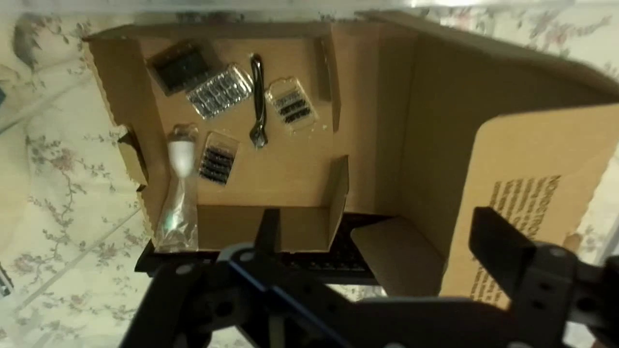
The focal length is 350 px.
Operator: Which has the larger depth value, pixel (572, 43) or pixel (287, 276)?
Robot: pixel (572, 43)
Operator: Which has the larger depth value, pixel (448, 100) or pixel (290, 146)?
Robot: pixel (290, 146)
Operator: Which has the larger depth value, pixel (360, 159) or pixel (357, 44)?
Robot: pixel (360, 159)
